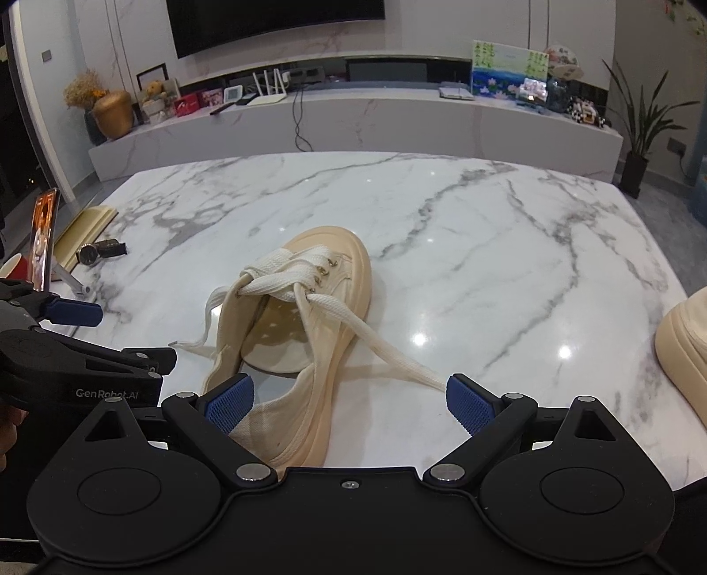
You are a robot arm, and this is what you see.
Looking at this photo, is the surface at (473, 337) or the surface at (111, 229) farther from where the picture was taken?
the surface at (111, 229)
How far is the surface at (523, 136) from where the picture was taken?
48.8 inches
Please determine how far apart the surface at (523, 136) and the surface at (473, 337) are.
55.2 inches
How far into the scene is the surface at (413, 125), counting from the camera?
53.3 inches
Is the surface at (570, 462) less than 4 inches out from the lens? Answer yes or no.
yes
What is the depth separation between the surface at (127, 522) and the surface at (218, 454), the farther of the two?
1.0 inches
